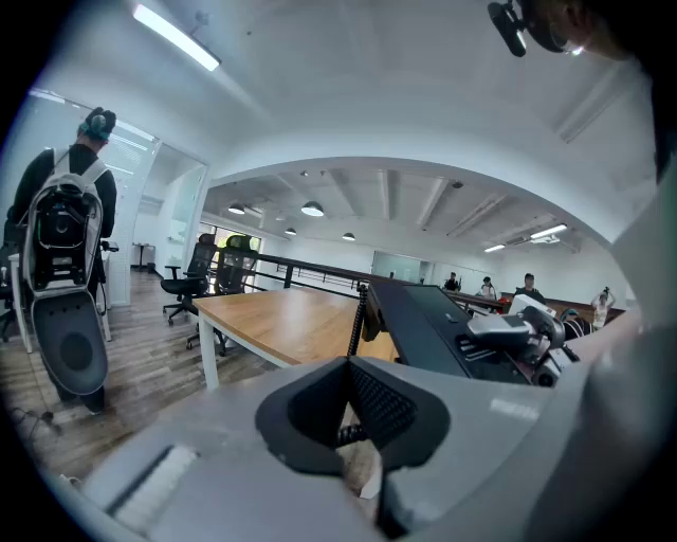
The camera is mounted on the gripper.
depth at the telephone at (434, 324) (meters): 0.16
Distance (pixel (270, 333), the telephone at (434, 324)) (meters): 0.49
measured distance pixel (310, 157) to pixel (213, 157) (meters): 2.02
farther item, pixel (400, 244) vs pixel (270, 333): pixel (400, 244)
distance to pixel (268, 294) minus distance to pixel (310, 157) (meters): -0.56
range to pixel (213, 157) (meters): 1.90
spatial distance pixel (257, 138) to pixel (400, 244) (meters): 5.23
